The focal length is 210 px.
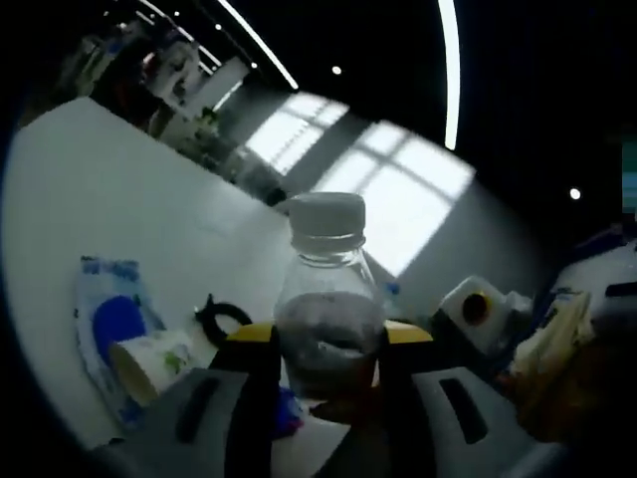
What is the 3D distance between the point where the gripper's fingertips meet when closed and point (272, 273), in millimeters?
515

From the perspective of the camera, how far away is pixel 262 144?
375.5cm

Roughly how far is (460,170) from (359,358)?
2886mm

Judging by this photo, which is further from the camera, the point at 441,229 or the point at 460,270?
the point at 441,229

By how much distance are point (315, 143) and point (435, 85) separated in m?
2.103

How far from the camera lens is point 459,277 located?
195.0 cm

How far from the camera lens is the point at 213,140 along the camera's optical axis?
2.478 meters

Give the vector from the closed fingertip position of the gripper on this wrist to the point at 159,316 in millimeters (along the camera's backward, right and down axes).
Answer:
(-77, -222, 61)

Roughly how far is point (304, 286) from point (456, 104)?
2191 millimetres

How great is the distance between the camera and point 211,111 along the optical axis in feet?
8.197

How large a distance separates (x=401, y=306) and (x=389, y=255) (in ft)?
1.977

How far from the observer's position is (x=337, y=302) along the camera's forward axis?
0.268 ft

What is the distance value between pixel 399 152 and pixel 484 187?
4.121 ft

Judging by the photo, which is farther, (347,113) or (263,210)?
(347,113)

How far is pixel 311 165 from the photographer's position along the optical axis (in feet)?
10.371

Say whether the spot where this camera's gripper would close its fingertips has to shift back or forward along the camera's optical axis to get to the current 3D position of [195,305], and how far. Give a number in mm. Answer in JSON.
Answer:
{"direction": "forward", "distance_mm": 154}

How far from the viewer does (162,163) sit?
552 mm

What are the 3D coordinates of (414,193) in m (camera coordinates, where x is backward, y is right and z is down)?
(-2.439, 1.087, -0.490)

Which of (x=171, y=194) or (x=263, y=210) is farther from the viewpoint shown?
(x=263, y=210)

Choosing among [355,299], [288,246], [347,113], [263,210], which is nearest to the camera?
[355,299]

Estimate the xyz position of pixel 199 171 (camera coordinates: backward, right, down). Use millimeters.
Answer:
(-832, -597, -287)

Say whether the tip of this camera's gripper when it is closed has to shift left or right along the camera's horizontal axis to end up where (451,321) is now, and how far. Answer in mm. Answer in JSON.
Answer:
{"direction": "right", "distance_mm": 109}

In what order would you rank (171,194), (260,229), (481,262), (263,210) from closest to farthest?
(171,194), (260,229), (263,210), (481,262)

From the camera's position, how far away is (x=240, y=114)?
4.500 meters

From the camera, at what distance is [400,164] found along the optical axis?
261.4 centimetres

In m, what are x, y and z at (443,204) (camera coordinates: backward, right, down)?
(-2.250, 1.397, -0.342)

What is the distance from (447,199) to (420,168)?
55.1 centimetres
